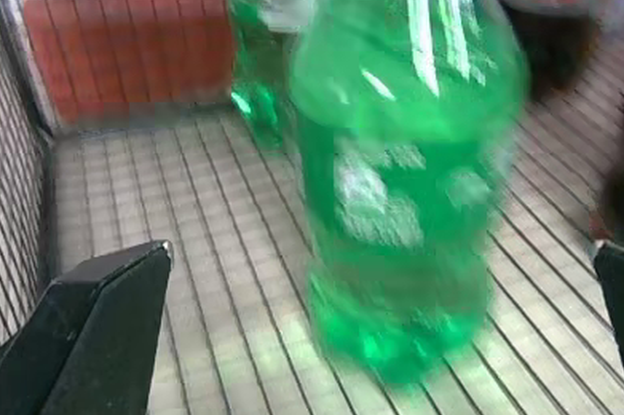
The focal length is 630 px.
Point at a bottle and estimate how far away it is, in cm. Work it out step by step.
Location: (409, 77)
Edges: (297, 114), (517, 114)
Size in pixels = 517 - 297 = 220 px
Actual size ≈ 5.3 cm
Distance from the camera = focal length * actual size / size in pixels = 630 * 5.3 / 220 = 15.2 cm
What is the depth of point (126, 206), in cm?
29.0
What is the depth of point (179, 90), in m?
0.353
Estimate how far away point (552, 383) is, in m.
0.207
